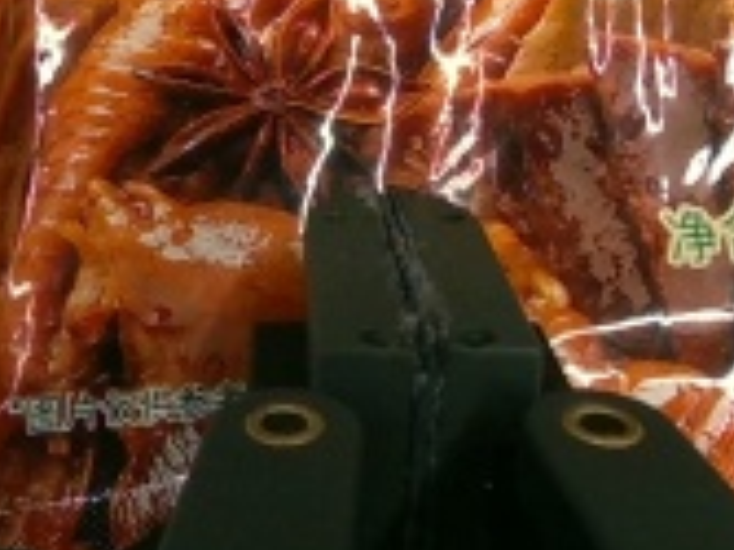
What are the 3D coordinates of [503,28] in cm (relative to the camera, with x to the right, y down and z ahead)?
(1.7, -3.2, 12.2)

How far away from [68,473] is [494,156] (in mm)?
62

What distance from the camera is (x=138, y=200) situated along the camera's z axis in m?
0.113

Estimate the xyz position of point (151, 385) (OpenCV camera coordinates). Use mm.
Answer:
(-25, 12, 109)

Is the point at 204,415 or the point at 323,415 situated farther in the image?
the point at 204,415

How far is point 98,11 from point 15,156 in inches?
0.87

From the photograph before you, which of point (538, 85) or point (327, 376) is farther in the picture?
point (538, 85)

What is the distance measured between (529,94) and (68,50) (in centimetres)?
5.9

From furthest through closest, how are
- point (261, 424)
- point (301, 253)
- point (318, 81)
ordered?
point (318, 81), point (301, 253), point (261, 424)

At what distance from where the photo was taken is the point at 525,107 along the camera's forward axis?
0.390 ft

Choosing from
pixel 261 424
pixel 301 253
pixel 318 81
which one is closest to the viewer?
pixel 261 424

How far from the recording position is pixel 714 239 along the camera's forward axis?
0.117m

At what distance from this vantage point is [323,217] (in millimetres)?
97

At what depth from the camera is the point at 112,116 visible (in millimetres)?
116

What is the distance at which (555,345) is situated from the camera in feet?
0.373

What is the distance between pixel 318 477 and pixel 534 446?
0.016 metres

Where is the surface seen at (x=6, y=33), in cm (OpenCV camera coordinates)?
(-4.7, -3.1, 11.9)

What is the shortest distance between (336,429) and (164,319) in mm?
45

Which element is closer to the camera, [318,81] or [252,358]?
[252,358]

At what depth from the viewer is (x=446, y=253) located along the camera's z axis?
0.088 metres

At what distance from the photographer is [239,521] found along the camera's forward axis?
0.203 feet

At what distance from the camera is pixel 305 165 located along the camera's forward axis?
117mm

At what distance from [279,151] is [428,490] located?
0.172 ft
